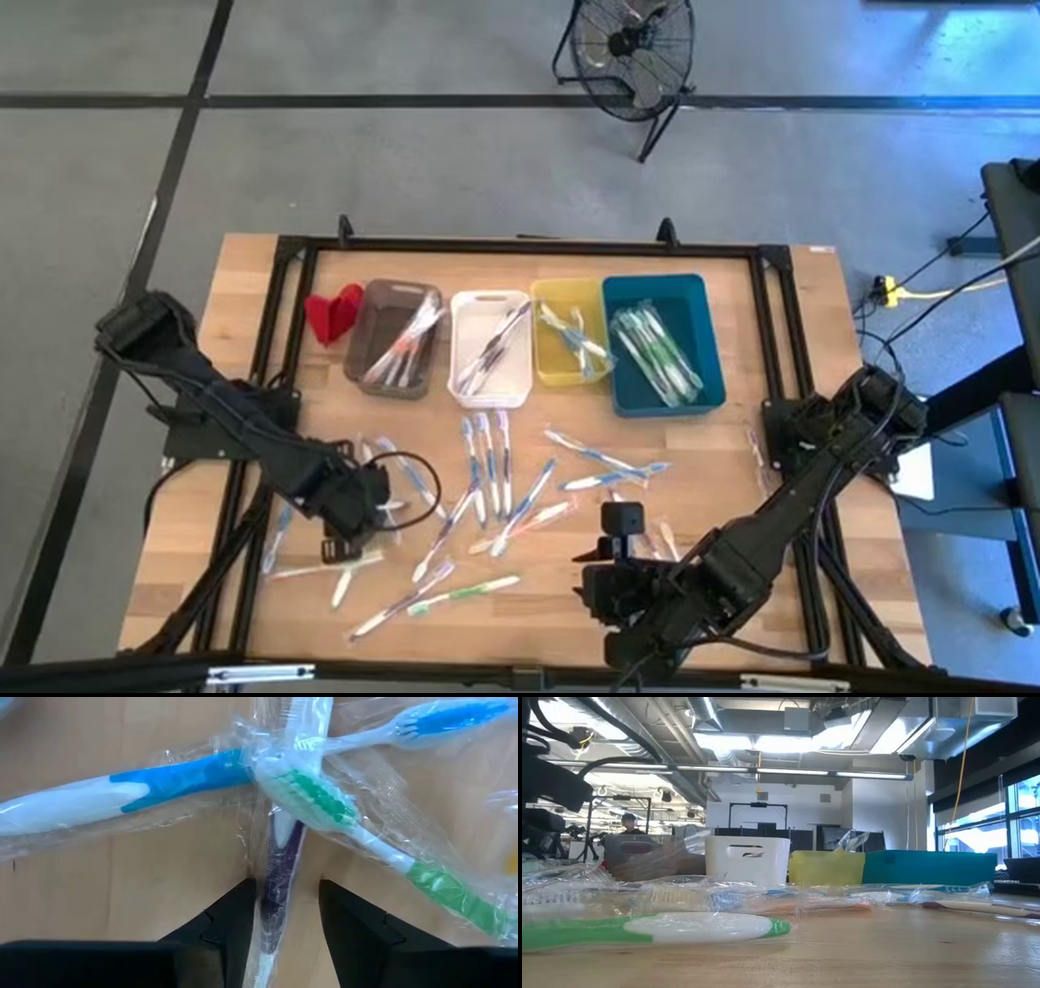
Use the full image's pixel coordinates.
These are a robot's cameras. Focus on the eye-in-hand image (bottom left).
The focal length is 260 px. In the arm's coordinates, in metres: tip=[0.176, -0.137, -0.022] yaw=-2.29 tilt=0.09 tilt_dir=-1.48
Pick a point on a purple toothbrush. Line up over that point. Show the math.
Purple toothbrush: at (279, 854)
Going straight down, the gripper lands at: (285, 890)
Offset right in the image ≈ -0.004 m
Offset up in the image ≈ 0.020 m
Image right, in the arm's axes = (cos(yaw), sin(yaw)) = (cos(-2.29), sin(-2.29)) = (-0.659, -0.752)
Image up, in the arm's axes = (-sin(yaw), cos(yaw)) = (0.752, -0.659)
Move = offset right * image right + offset up * image up = -0.004 * (-0.659, -0.752) + 0.020 * (0.752, -0.659) = (0.018, -0.010) m
Goal = tip + move = (0.176, -0.137) + (0.018, -0.010) = (0.194, -0.147) m
Length of the move = sqrt(0.018^2 + (-0.010)^2) = 0.021 m
Already lined up (within 0.02 m)? 0.021 >= 0.02, so no
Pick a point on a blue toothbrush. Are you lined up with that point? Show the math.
Blue toothbrush: at (162, 782)
Going straight down, the gripper lands at: (285, 890)
Offset right in the image ≈ -0.041 m
Offset up in the image ≈ 0.045 m
Image right, in the arm's axes = (cos(yaw), sin(yaw)) = (cos(-2.29), sin(-2.29)) = (-0.659, -0.752)
Image up, in the arm's axes = (-sin(yaw), cos(yaw)) = (0.752, -0.659)
Move = offset right * image right + offset up * image up = -0.041 * (-0.659, -0.752) + 0.045 * (0.752, -0.659) = (0.061, 0.001) m
Goal = tip + move = (0.176, -0.137) + (0.061, 0.001) = (0.237, -0.136) m
Length of the move = sqrt(0.061^2 + 0.001^2) = 0.061 m
Lined up (within 0.02 m)? 0.061 >= 0.02, so no
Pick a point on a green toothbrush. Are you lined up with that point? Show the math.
Green toothbrush: at (324, 802)
Going straight down, the gripper lands at: (285, 890)
Offset right in the image ≈ 0.008 m
Offset up in the image ≈ 0.039 m
Image right, in the arm's axes = (cos(yaw), sin(yaw)) = (cos(-2.29), sin(-2.29)) = (-0.659, -0.752)
Image up, in the arm's axes = (-sin(yaw), cos(yaw)) = (0.752, -0.659)
Move = offset right * image right + offset up * image up = 0.008 * (-0.659, -0.752) + 0.039 * (0.752, -0.659) = (0.024, -0.032) m
Goal = tip + move = (0.176, -0.137) + (0.024, -0.032) = (0.200, -0.169) m
Length of the move = sqrt(0.024^2 + (-0.032)^2) = 0.040 m
Lined up (within 0.02 m)? 0.040 >= 0.02, so no
